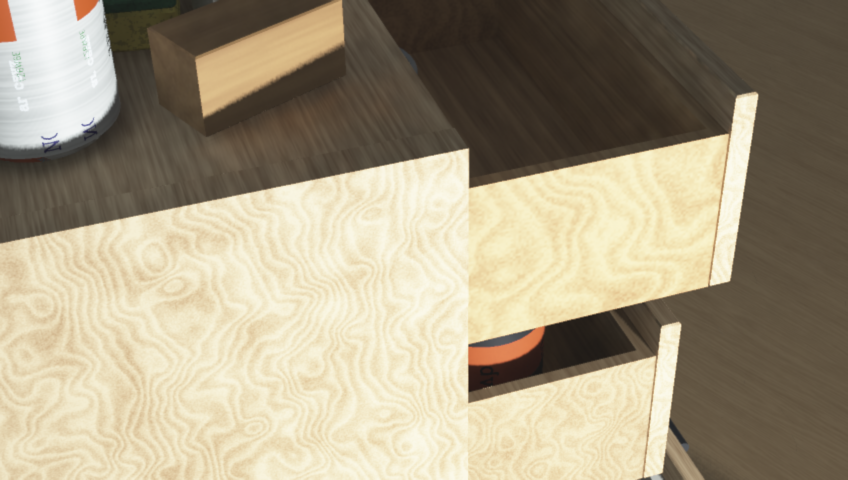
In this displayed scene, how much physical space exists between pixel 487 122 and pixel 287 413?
28.9cm

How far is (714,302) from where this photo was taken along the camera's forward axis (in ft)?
8.643

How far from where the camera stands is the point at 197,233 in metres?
0.567

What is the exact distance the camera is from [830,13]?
11.715ft

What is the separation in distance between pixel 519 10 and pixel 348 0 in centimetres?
22.1

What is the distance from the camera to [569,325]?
85.1cm

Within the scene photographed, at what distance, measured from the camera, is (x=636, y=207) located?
68.0cm

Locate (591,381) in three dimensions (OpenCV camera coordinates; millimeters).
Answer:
(92, 78, 744)

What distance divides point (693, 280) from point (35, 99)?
0.356 meters

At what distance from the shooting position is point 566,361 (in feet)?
2.859

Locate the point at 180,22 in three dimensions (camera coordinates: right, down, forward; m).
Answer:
(-0.108, -0.097, 0.600)

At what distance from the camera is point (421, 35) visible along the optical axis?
92.8 centimetres

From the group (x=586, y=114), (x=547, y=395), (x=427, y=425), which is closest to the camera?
(x=427, y=425)

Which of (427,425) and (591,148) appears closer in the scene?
(427,425)

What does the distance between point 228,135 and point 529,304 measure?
187 millimetres

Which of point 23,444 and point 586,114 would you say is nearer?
point 23,444

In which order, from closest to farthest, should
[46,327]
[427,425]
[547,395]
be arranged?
1. [46,327]
2. [427,425]
3. [547,395]

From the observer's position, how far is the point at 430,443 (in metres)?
0.688

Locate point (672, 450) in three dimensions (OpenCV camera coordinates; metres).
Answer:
(0.157, 0.133, 0.853)

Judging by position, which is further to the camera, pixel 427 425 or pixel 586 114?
pixel 586 114

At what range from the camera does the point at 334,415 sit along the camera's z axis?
65.4 centimetres

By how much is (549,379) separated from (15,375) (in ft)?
0.953

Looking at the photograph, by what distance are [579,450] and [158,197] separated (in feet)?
1.059
